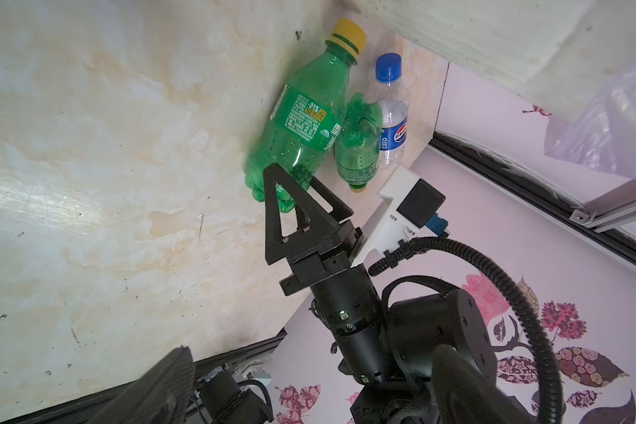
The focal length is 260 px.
Of the statements the blue-capped bottle at column 388, row 92 is nearer or the yellow cap at column 348, row 35 is nearer, regarding closeness to the lens, which one is an error?
=> The blue-capped bottle is nearer.
Cropping away the upper part of the picture bit by bit, which of the yellow cap at column 348, row 35 or the green plastic bottle at column 307, row 116 is the last to remain?
=> The green plastic bottle.
